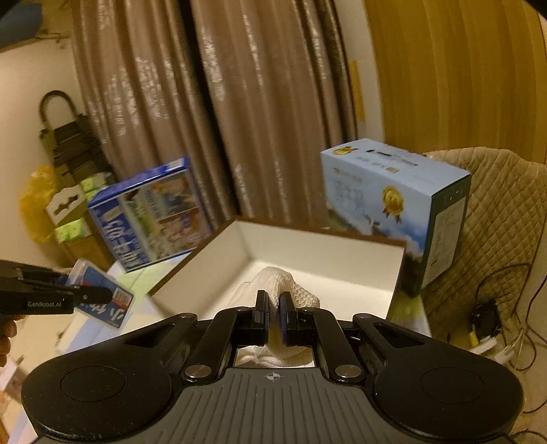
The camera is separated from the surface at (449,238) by 13.9 inches.
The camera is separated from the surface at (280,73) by 46.6 inches.
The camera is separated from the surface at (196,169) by 60.4 inches.
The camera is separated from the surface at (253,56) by 43.4 inches.
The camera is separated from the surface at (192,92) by 49.2 inches.
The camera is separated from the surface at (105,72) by 48.9 inches.
